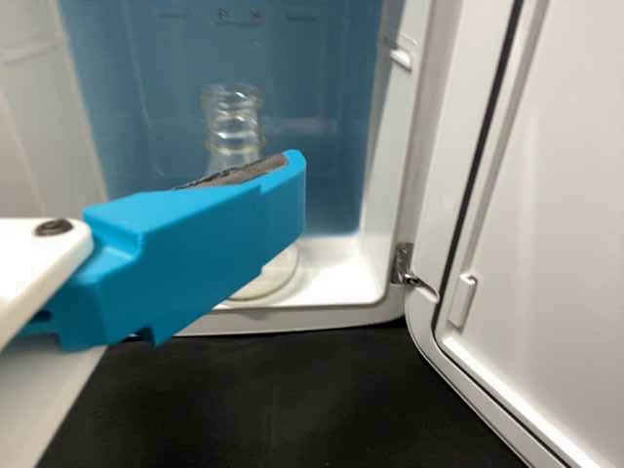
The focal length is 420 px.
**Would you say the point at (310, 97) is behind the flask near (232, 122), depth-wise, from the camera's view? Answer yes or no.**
Yes.

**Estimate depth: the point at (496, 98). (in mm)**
194 millimetres.

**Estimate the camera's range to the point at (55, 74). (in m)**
0.260 metres.

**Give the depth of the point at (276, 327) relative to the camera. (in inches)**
12.3 inches.

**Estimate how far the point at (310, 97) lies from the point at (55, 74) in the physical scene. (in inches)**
9.1 inches.

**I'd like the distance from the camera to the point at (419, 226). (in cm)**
26.4 centimetres.

